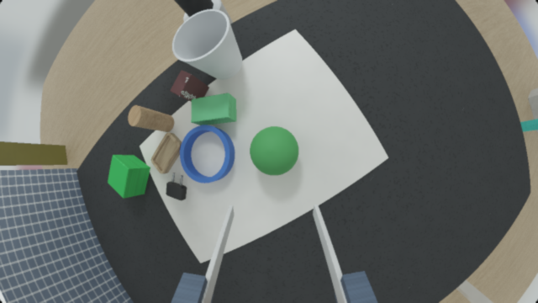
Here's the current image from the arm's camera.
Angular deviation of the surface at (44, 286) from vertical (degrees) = 0
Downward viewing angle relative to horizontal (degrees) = 80
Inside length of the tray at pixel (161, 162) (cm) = 6
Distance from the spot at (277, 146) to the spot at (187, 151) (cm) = 17
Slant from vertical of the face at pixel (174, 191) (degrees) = 90
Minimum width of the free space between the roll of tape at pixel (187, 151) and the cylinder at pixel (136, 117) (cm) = 5
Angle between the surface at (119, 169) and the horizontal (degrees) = 1
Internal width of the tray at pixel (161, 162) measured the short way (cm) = 3
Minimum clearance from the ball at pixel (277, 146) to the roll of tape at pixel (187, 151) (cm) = 4
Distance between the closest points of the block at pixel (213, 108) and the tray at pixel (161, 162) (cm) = 5
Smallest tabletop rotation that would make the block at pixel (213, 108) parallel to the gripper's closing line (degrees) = 2
